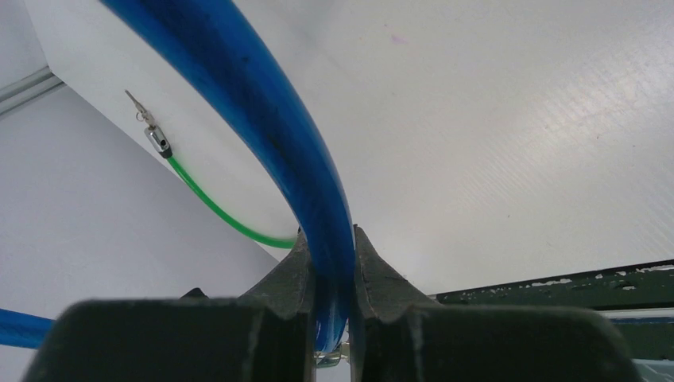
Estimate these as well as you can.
Is the spot at pixel column 156, row 157 less than 90 centimeters from the camera? Return a boolean. Answer: true
Where along the depth axis is the spot at pixel column 454, row 87, counting from the camera? Answer: around 24.6 centimeters
Camera distance of the spot at pixel column 85, row 298? Answer: around 57.7 centimeters
